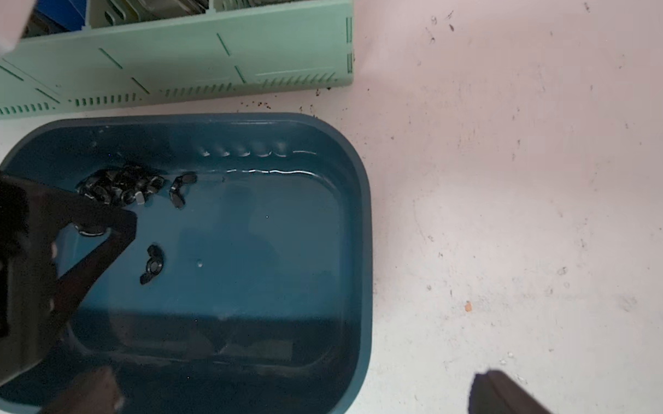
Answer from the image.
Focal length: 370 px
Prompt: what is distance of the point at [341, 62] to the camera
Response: 0.259 meters

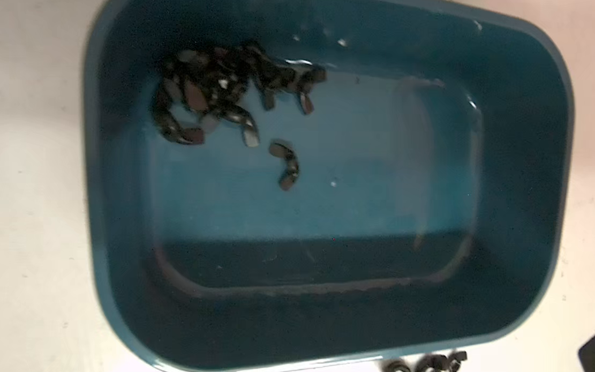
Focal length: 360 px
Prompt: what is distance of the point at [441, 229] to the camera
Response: 0.254 meters

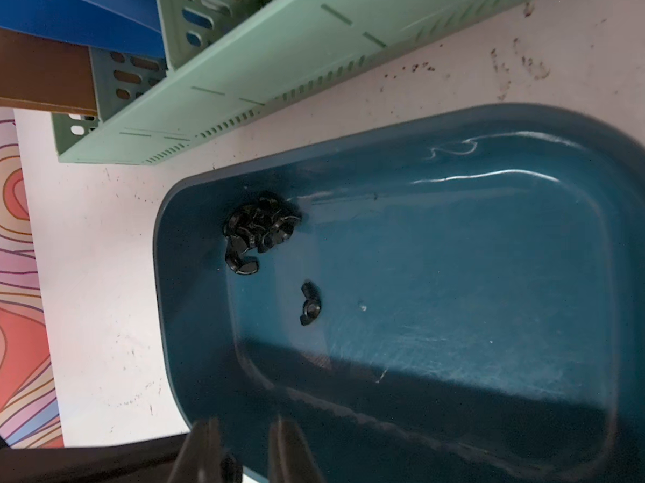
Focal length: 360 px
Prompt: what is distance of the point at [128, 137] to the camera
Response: 0.239 meters

